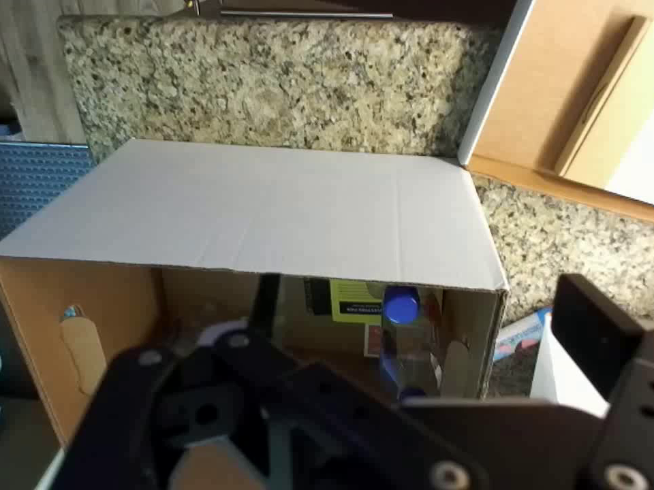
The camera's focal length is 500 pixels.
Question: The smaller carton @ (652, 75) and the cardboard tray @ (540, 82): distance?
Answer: 10.0 centimeters

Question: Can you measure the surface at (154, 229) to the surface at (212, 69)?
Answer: 22.2 centimeters

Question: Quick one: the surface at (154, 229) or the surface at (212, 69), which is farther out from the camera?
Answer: the surface at (212, 69)

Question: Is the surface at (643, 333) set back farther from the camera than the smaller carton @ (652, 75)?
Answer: no

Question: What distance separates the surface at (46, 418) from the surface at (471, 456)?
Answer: 231.6 centimeters

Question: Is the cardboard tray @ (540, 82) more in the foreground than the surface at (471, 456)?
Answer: no

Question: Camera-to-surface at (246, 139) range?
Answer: 57.6 centimeters

